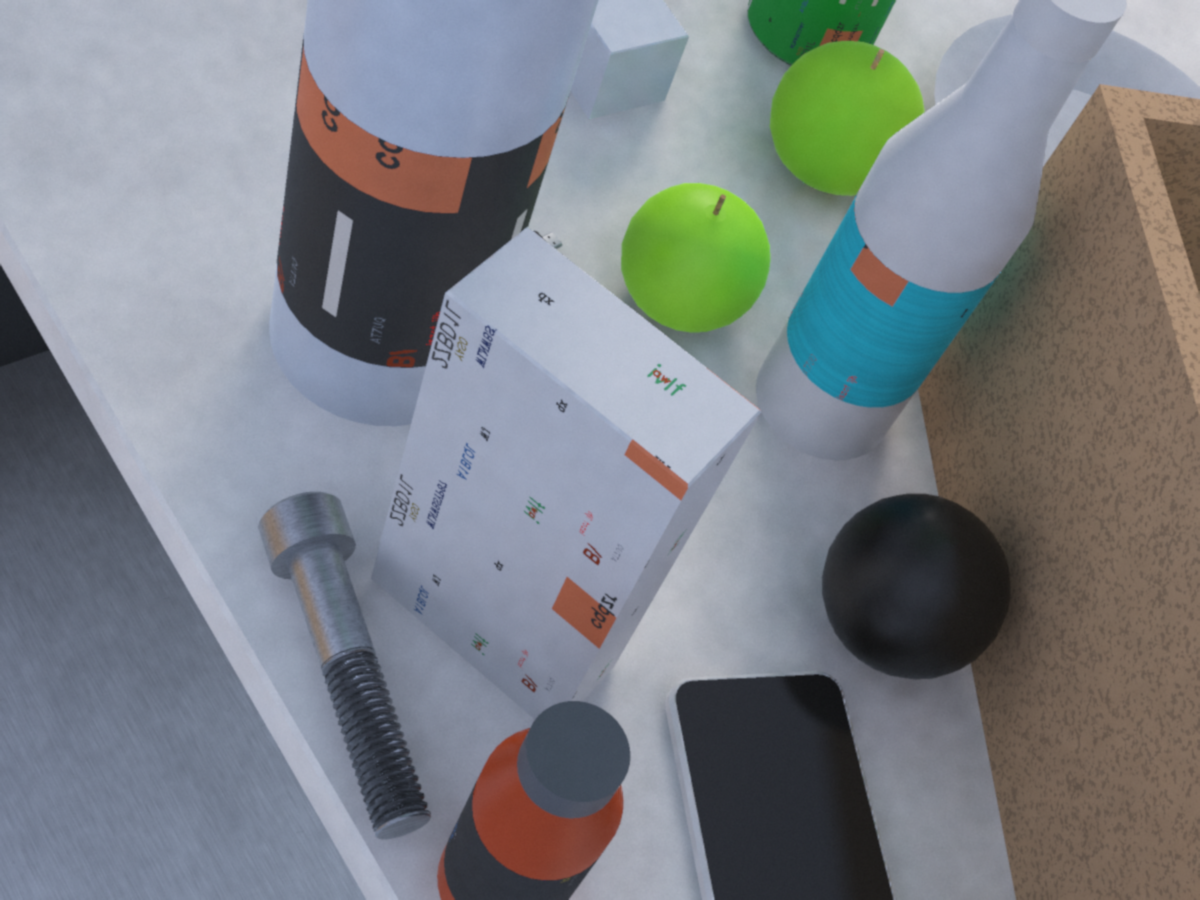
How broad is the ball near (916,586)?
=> 6.7 centimeters.
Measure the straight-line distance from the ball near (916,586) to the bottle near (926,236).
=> 12.3 centimeters.
